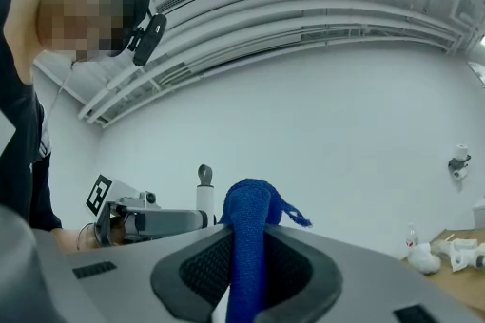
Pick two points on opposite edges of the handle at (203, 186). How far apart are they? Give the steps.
True size ≈ 6.2 cm
Edge pixels: (203, 164), (205, 213)
Size in the image = √((205 − 203)² + (213 − 164)²) = 49 px
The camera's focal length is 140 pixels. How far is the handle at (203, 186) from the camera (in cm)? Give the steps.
Depth = focal length × true size ÷ size in the image = 140 × 6.2 ÷ 49 = 17.7 cm
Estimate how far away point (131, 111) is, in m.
1.697
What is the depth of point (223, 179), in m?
0.951
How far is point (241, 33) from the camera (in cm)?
106.6
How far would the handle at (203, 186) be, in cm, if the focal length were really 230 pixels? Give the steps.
Depth = focal length × true size ÷ size in the image = 230 × 6.2 ÷ 49 = 29.1 cm
